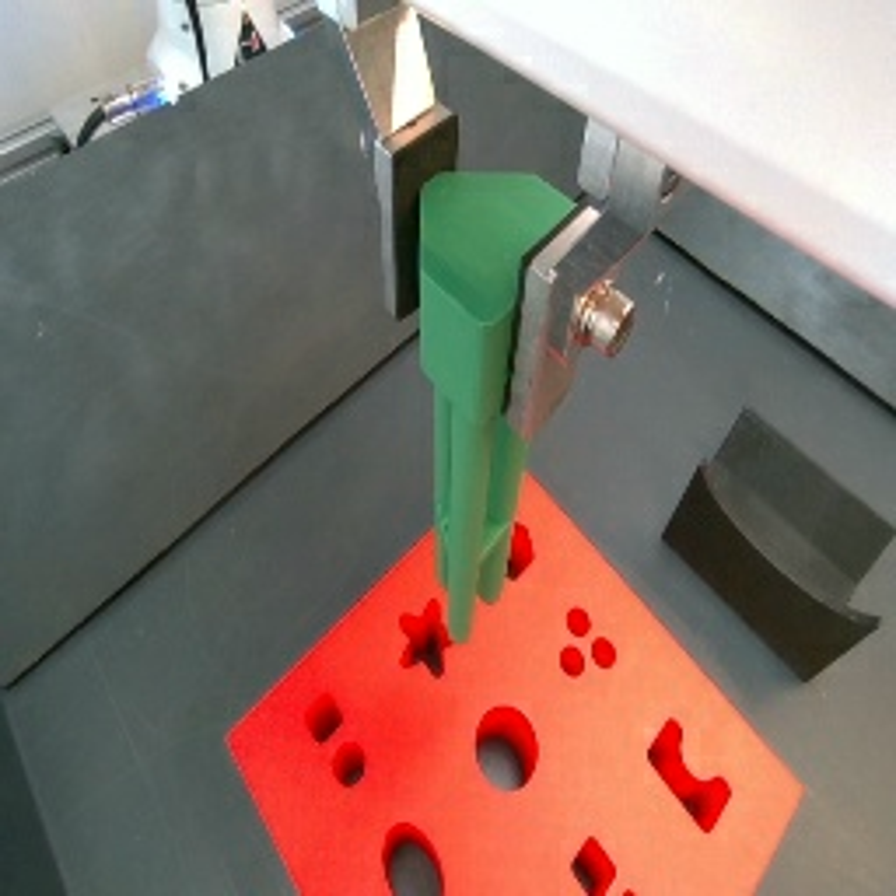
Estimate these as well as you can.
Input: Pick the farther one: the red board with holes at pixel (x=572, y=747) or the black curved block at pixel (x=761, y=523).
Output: the black curved block
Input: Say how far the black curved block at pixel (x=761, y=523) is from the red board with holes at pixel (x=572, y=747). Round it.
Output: 9 inches
